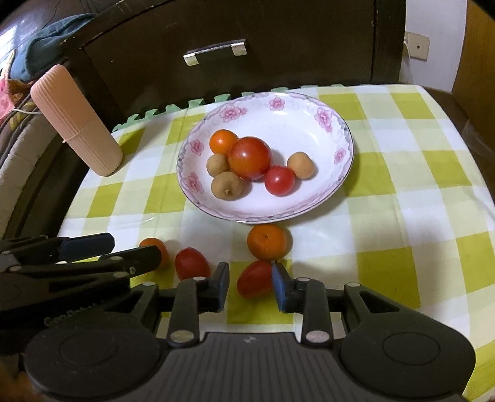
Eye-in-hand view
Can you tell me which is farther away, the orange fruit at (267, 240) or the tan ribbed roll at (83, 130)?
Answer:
It would be the tan ribbed roll.
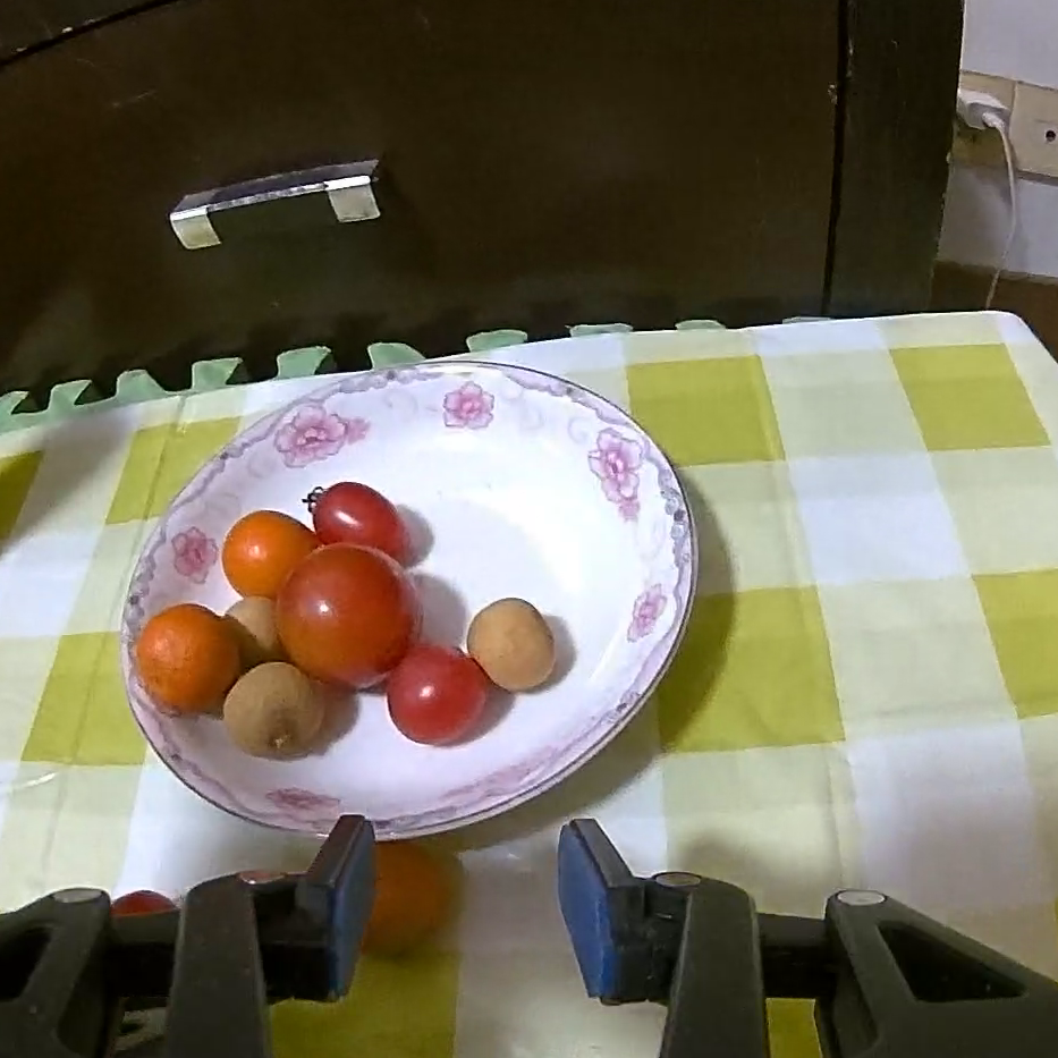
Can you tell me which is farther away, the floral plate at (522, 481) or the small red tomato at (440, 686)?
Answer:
It would be the floral plate.
